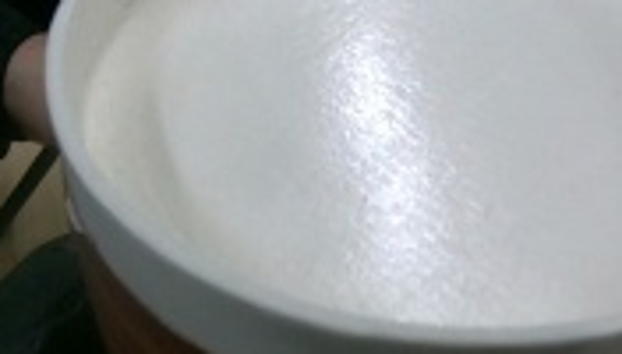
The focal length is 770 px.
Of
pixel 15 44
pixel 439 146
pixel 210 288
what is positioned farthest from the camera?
pixel 15 44

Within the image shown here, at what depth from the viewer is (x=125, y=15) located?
84 mm

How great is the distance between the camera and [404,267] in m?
0.064

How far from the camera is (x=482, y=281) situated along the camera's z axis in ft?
0.207

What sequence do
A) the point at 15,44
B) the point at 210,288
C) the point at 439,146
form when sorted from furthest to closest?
the point at 15,44
the point at 439,146
the point at 210,288

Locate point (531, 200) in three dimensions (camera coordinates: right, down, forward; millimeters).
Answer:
(20, 2, 68)

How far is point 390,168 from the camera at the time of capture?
71 millimetres

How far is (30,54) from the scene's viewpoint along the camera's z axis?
405 mm

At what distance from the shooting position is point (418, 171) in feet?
0.233

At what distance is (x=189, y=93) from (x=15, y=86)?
1.165 ft

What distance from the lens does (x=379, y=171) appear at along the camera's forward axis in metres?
0.071

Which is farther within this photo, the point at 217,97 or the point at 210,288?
the point at 217,97

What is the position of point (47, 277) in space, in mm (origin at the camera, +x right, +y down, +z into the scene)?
(-28, 11, 83)

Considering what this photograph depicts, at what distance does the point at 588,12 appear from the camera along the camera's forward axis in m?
0.083

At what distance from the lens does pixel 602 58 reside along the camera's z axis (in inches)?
3.11

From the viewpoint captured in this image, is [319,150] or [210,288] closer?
[210,288]

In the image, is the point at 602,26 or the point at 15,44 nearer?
the point at 602,26

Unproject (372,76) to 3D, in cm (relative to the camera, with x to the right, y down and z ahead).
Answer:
(0.6, -1.0, 7.9)

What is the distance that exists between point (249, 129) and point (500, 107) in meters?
0.025
